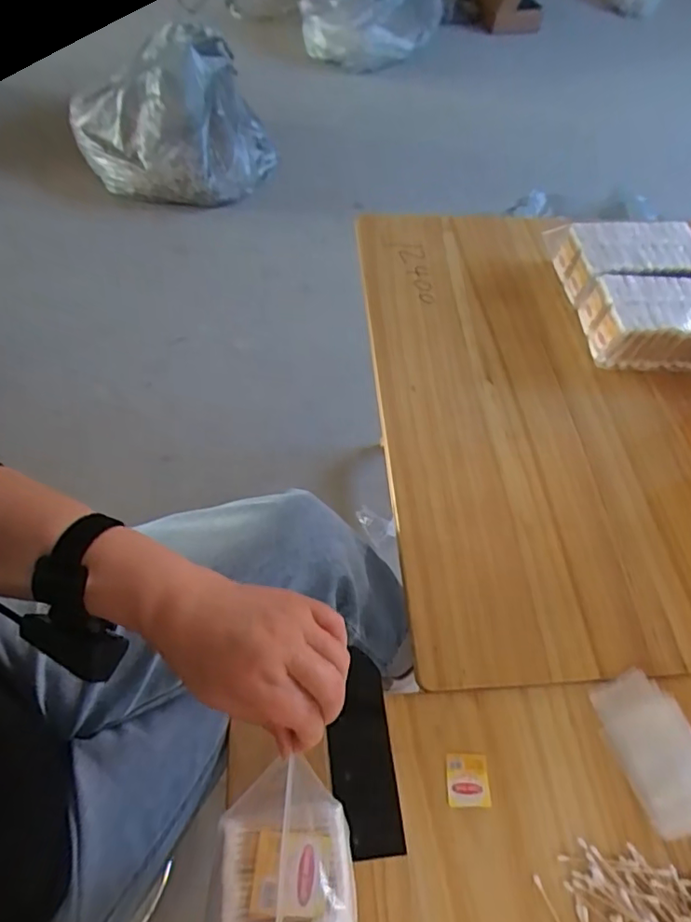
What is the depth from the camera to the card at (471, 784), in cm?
52.1
